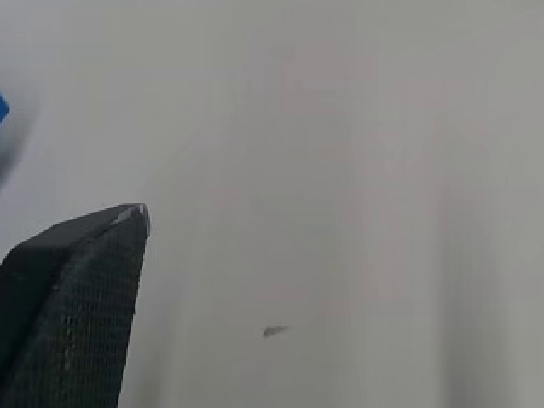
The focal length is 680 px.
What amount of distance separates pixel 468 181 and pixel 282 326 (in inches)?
2.78

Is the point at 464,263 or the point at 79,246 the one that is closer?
the point at 79,246

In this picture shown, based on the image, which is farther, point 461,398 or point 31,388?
point 461,398

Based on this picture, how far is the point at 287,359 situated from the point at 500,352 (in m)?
0.057

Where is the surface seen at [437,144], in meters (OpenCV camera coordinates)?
(0.052, -0.019, 0.209)

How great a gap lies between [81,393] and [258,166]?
5.51 inches

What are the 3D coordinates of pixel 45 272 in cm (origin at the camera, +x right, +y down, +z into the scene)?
(-2.4, 0.7, 7.5)

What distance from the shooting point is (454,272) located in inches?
7.42

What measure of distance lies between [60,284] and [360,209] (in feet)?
0.451

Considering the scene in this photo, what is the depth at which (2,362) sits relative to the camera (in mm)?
64

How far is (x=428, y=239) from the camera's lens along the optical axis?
194 mm

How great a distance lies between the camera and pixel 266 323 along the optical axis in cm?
19.0

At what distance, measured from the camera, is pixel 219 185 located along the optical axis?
8.32 inches

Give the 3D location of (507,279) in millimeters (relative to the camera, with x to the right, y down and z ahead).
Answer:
(66, 21, 185)

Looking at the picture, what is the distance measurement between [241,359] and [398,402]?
0.043m

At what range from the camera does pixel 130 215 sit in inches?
3.88

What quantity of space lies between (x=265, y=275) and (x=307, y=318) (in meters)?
0.018

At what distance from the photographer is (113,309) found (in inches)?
3.54

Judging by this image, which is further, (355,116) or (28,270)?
(355,116)

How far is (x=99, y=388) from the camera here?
0.276 feet

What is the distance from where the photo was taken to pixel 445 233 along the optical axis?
19.4 cm
